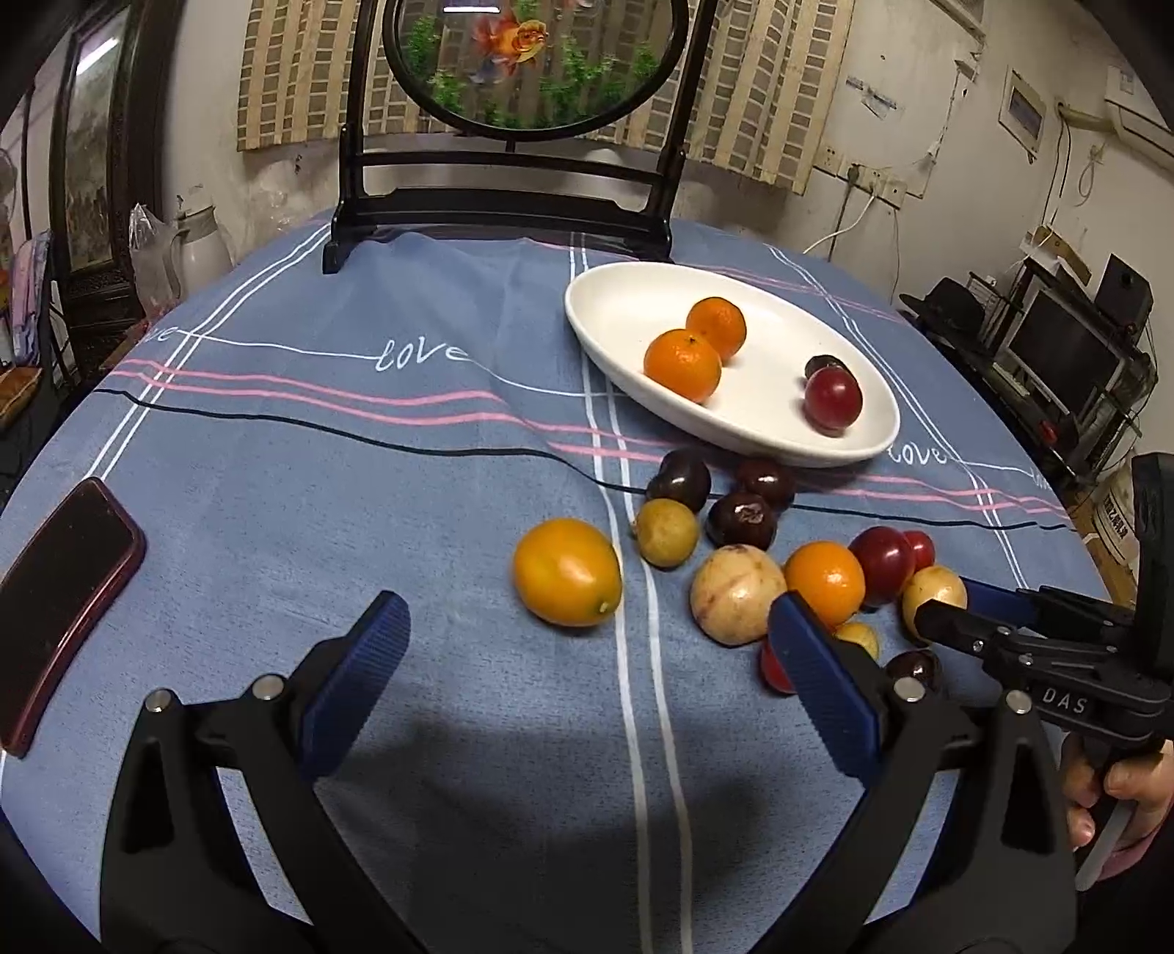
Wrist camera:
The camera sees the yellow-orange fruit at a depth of 14.5 centimetres.
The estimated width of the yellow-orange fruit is 3.7 centimetres.
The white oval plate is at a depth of 33.2 centimetres.
